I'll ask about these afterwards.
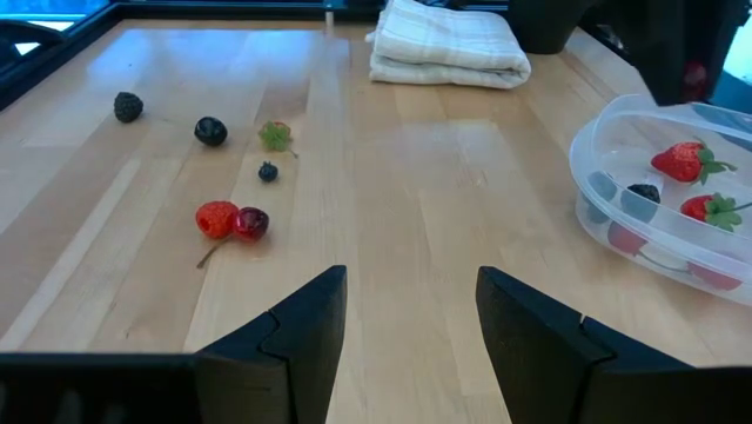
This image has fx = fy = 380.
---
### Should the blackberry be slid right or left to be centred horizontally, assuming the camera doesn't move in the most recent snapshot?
right

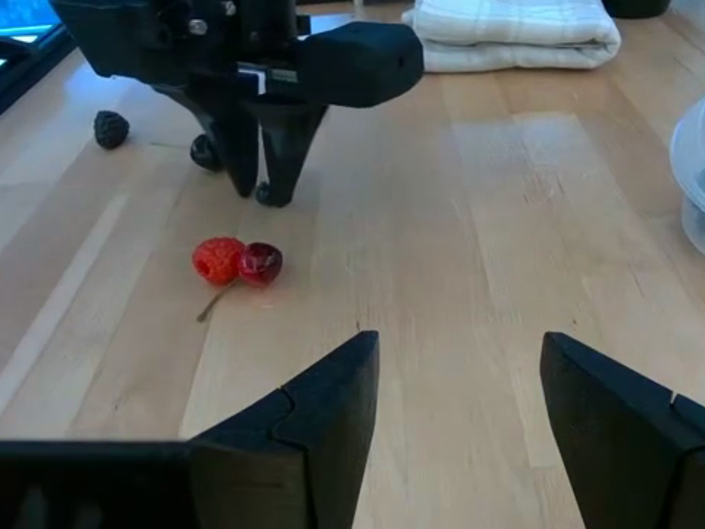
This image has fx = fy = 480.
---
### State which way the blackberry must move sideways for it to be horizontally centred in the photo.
right

